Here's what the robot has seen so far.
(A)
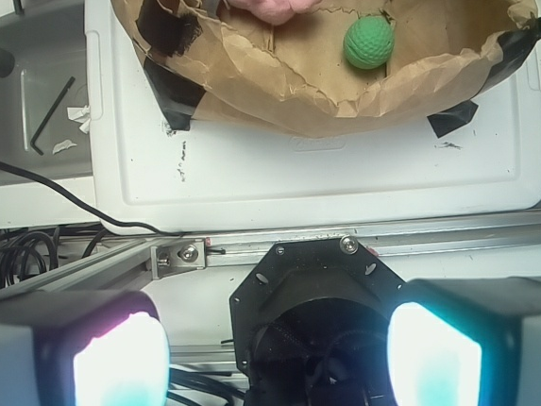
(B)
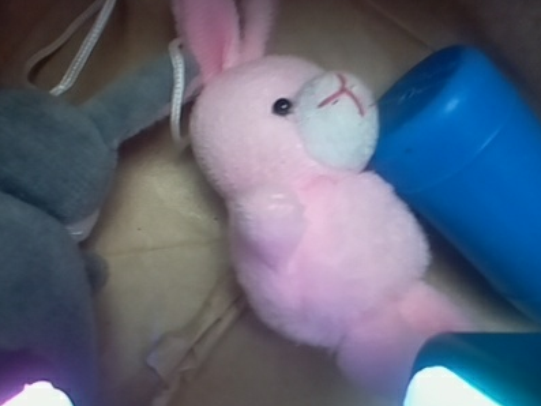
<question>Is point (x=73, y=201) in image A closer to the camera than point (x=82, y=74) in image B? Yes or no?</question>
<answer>no</answer>
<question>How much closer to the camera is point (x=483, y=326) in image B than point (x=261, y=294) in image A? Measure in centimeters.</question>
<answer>16.7 centimeters</answer>
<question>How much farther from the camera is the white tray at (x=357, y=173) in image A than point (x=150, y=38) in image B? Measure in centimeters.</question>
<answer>17.0 centimeters</answer>
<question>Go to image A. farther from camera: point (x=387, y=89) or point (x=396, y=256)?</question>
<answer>point (x=396, y=256)</answer>
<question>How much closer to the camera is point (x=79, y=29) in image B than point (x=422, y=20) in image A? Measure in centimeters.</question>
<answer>14.7 centimeters</answer>
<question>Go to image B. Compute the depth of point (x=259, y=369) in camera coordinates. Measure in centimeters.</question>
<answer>about 12.4 centimeters</answer>
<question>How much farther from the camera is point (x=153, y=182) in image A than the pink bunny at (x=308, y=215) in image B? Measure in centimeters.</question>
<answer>20.8 centimeters</answer>
